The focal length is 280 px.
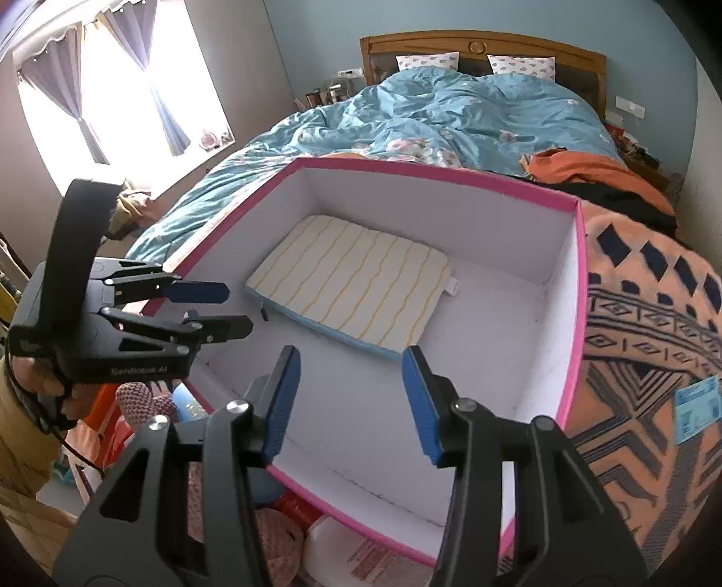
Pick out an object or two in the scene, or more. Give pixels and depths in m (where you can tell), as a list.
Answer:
- orange patterned blanket (654,316)
- blue quilt (428,112): 0.847 m
- small white tag (452,285): 0.252 m

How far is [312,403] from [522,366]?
0.175 metres

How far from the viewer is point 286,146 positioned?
40.35 inches

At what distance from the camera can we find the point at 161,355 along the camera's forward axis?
11.7cm

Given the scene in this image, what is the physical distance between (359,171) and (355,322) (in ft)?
0.470

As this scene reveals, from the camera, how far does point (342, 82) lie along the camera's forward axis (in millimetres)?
1912

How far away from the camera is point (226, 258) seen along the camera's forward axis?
254mm

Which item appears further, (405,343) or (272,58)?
(272,58)

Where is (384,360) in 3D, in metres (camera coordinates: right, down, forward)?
(0.028, 0.063, 0.224)

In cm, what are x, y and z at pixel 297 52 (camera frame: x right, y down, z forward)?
(-49.2, -212.4, 185.6)

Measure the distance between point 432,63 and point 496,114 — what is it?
842mm

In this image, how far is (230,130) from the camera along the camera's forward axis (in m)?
1.967

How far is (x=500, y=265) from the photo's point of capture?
0.248 m

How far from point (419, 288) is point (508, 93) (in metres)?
1.424

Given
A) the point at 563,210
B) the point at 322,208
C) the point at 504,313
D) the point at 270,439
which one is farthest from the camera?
the point at 322,208

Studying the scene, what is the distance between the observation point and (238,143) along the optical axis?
2075 millimetres

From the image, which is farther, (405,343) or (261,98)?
(261,98)

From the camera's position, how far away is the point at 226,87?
1.731 metres
